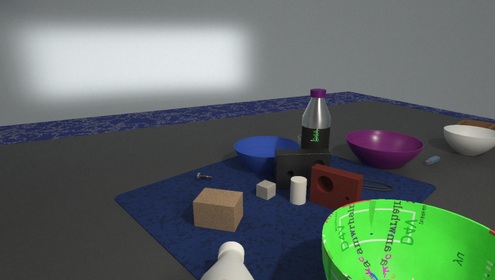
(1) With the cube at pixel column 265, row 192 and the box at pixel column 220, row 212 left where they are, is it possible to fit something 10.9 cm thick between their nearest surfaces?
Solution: no
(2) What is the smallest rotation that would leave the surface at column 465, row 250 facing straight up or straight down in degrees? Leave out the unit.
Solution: 77
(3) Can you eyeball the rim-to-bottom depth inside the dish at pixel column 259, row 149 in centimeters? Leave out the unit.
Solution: 4.3
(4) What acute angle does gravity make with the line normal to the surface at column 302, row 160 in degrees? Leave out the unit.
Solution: 90
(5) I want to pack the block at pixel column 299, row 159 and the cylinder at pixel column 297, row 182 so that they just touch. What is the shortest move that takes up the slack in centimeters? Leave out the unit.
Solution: 3.0
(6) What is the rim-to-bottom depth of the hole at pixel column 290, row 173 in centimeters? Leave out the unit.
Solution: 1.6
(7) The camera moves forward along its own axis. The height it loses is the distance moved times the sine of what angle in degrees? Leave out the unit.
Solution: 18
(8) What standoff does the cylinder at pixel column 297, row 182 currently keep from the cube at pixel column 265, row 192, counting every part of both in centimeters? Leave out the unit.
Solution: 2.9
